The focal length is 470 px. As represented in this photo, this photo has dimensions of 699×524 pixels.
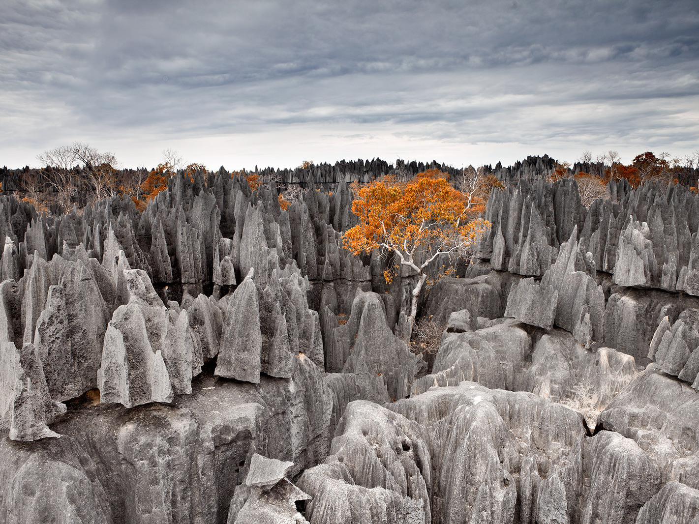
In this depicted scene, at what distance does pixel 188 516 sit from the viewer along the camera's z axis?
10123mm

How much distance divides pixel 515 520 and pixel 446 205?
18.2 m

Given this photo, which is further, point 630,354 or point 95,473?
point 630,354

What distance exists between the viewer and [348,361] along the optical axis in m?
21.3

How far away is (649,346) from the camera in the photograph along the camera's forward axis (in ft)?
69.0

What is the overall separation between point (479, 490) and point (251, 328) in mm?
7103

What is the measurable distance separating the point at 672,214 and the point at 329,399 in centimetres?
2398

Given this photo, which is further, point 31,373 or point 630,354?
point 630,354

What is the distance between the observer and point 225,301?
45.0 feet

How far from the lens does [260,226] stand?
25.7 meters

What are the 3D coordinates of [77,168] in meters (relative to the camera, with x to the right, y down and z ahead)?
(-38.56, -13.21, 66.17)

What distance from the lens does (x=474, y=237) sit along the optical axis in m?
34.2

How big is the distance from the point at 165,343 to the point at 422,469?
24.1ft

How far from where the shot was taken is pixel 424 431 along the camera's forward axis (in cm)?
1391

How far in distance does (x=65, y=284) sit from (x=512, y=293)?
1899 cm

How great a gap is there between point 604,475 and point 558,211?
94.7 ft

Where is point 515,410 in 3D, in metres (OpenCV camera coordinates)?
(4.87, 4.37, 14.05)

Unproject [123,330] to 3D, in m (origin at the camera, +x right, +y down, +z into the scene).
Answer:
(-4.97, 1.51, 10.30)

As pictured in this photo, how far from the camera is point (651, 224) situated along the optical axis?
26861 millimetres

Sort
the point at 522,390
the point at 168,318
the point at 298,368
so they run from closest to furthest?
the point at 168,318 < the point at 298,368 < the point at 522,390

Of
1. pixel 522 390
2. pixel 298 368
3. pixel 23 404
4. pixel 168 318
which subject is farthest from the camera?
pixel 522 390

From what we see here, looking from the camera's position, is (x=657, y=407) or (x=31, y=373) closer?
(x=31, y=373)

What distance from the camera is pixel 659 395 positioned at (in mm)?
14872
